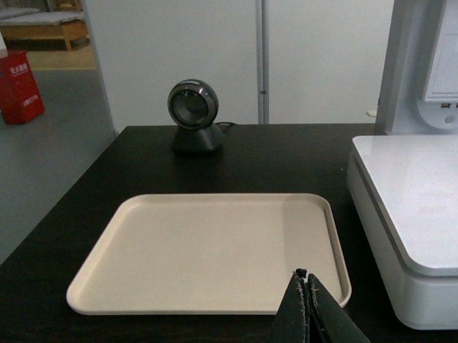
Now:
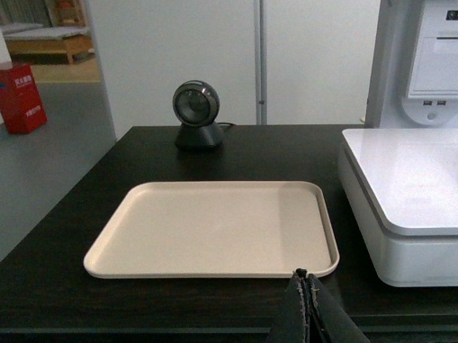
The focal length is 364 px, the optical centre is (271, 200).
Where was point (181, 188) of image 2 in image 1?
[176, 201]
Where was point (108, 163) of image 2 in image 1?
[99, 170]
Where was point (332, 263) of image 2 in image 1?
[343, 296]
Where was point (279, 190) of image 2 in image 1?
[283, 204]
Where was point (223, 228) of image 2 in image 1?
[222, 250]
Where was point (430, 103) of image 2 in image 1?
[448, 105]
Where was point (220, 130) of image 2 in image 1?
[219, 132]
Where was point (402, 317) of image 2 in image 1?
out of view
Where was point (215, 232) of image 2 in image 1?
[213, 255]
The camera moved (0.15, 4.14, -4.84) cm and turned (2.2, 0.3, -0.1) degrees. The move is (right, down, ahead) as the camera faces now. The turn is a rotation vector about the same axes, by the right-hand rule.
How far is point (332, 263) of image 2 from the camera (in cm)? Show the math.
Same point in image 1: (343, 296)
Lens distortion: small
Without the rotation = (343, 296) rotated by (-2.2, -0.3, 0.1) degrees = (342, 311)
Shift in y = 311 - 263 = 48 px
Pixels from centre = 311 - 200 = 111 px
Depth = (focal length * move down - pixels from centre * move ahead) / shift = (364 * 4.14 - 111 * (-4.84)) / 48 = (1506.96 - (-537.24)) / 48 = 2044.2 / 48 = 42.6 cm
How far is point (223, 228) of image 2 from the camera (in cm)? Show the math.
Same point in image 1: (222, 250)
Lens distortion: small
Without the rotation = (222, 250) rotated by (-2.2, -0.3, 0.1) degrees = (220, 264)
Shift in y = 264 - 228 = 36 px
Pixels from centre = 264 - 200 = 64 px
Depth = (focal length * move down - pixels from centre * move ahead) / shift = (364 * 4.14 - 64 * (-4.84)) / 36 = (1506.96 - (-309.76)) / 36 = 1816.72 / 36 = 50.5 cm
